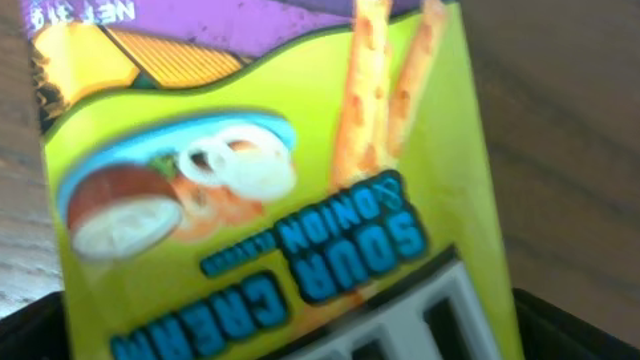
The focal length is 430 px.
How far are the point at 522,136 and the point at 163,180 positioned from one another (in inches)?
3.33

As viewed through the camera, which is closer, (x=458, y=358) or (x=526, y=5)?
(x=458, y=358)

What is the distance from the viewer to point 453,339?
0.236ft

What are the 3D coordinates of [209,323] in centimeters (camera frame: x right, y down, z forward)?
(-1.7, 2.3, 6.7)

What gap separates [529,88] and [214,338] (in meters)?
0.091

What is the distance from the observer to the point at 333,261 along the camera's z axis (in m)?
0.069

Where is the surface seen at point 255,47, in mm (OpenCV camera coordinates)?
(-11, -22, 71)

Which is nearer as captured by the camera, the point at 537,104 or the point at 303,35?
the point at 303,35

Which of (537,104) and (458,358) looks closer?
(458,358)

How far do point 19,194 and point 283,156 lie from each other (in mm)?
68

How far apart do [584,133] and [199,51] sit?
0.307ft

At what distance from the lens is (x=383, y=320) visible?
0.070 meters

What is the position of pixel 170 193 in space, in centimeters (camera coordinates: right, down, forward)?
(-2.4, 0.2, 6.7)

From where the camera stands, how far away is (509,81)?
0.107 metres

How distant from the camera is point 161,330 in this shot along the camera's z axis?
66 mm

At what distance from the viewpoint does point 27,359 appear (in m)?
0.074

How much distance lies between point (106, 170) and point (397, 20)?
0.178ft

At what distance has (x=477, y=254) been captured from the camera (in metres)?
0.074

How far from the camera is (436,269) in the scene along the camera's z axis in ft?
0.235

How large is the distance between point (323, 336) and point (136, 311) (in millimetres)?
30

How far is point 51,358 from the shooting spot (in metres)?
0.082
